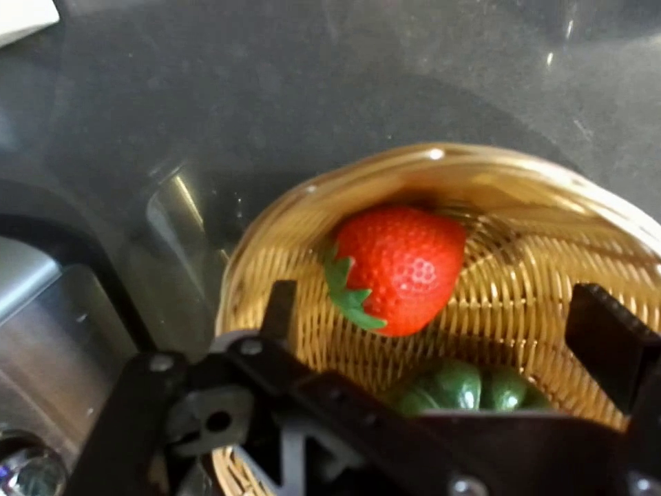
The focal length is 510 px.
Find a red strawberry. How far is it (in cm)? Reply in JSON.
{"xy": [392, 266], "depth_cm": 16.4}
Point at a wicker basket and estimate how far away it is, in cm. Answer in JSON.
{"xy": [560, 235], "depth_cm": 16.9}
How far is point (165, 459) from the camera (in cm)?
9.2
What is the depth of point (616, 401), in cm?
13.4
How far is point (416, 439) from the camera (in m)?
0.078
